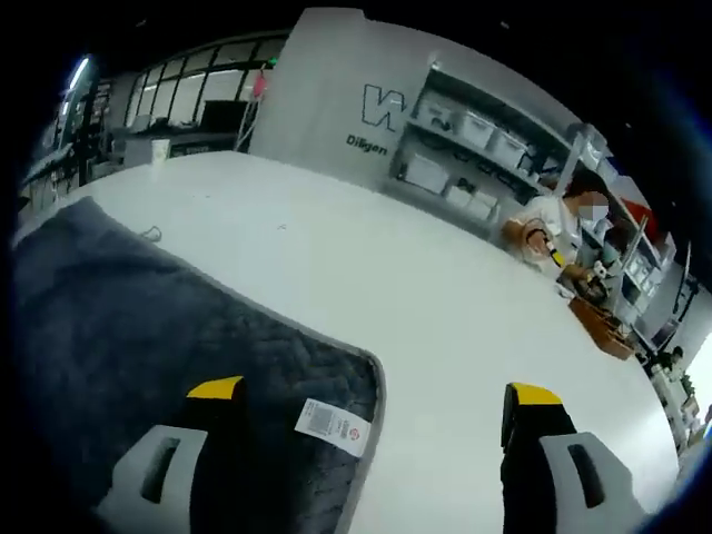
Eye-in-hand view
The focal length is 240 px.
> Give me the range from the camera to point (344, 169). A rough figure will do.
Roughly 239 centimetres.
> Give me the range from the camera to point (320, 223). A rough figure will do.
Roughly 43 centimetres.
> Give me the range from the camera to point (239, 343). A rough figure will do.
Roughly 16 centimetres.
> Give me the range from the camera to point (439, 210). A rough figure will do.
Roughly 233 centimetres.
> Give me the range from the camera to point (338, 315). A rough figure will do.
Roughly 24 centimetres.
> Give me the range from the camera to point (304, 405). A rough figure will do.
Roughly 14 centimetres.
